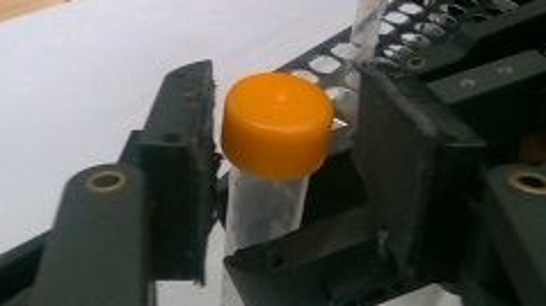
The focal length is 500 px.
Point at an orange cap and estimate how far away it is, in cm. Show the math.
Pixel: (277, 119)
Edges: (222, 126), (330, 126)
Span in pixels = 330 - 222 = 108 px
Real span: about 2.0 cm
Distance from the camera = focal length * real span / span in pixels = 500 * 2.0 / 108 = 9.3 cm
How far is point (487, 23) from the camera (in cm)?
14.5
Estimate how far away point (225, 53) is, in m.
0.425
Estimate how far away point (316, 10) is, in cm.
51.5
